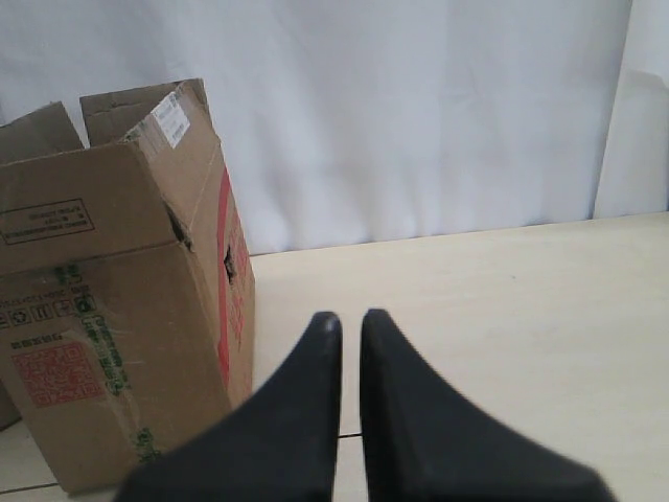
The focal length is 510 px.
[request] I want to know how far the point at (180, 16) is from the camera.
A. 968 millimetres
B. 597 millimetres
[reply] B.
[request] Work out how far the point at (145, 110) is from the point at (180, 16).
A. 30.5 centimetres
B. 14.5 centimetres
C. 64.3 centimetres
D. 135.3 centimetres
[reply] B.
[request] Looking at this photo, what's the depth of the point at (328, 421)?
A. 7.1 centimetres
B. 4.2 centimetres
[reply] A.
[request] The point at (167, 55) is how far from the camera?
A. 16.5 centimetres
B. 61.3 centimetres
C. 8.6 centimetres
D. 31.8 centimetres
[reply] B.
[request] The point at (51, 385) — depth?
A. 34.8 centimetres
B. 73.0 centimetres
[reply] A.
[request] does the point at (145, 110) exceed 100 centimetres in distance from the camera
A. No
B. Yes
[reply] A.
